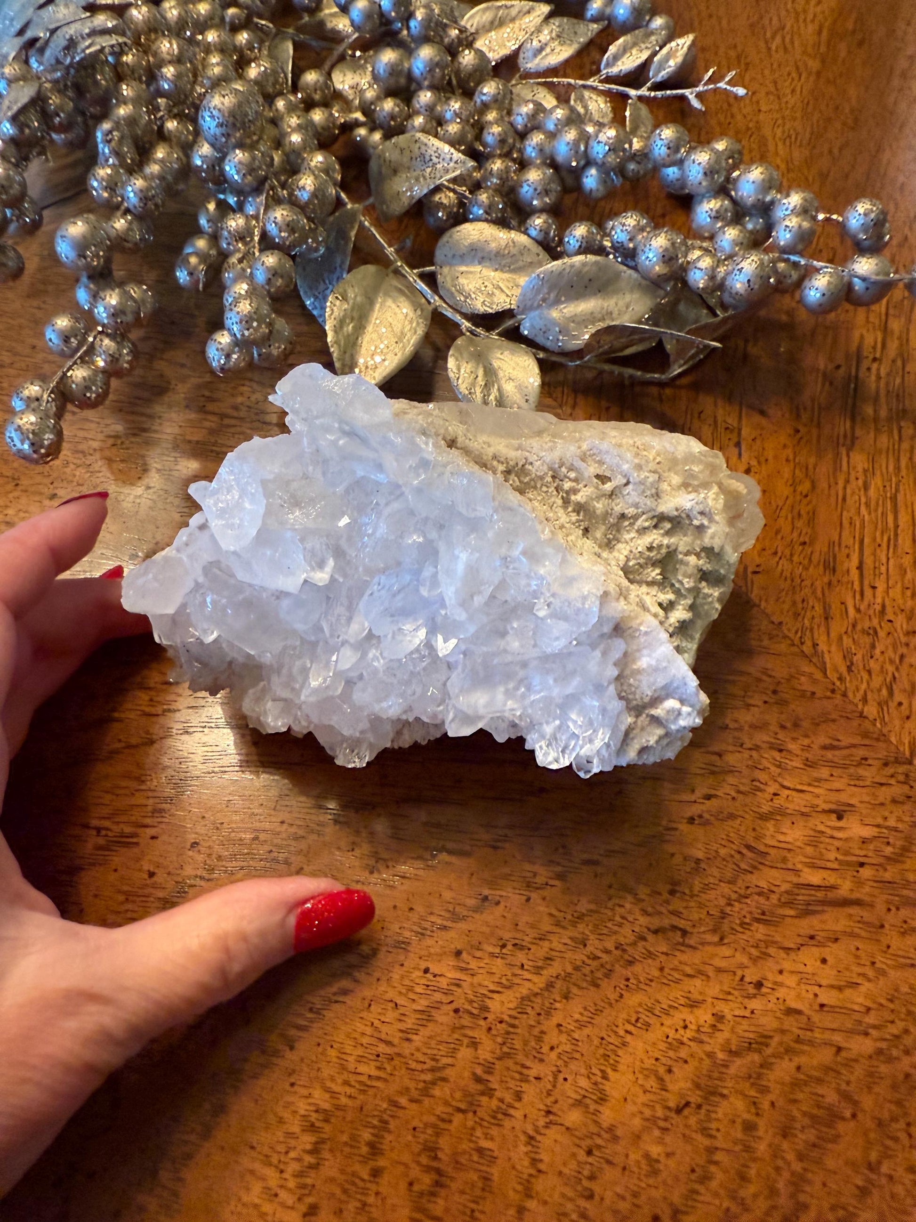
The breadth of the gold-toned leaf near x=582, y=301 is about 2.2 cm.
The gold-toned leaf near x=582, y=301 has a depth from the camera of 33.7 cm.
